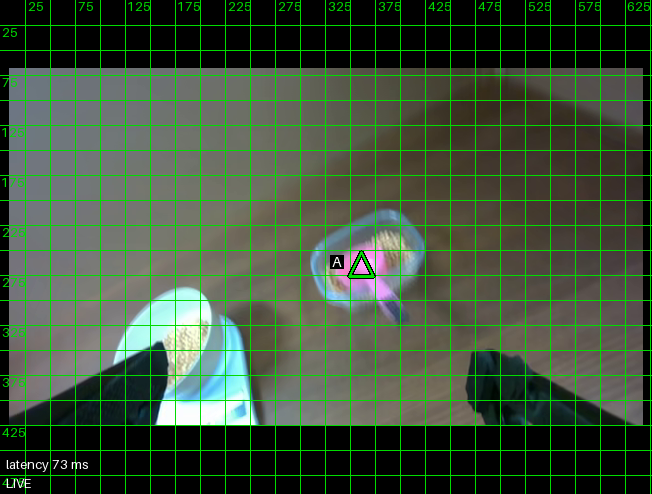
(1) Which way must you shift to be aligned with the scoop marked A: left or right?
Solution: right
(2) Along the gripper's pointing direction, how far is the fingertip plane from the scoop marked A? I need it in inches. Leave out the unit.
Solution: 13.3
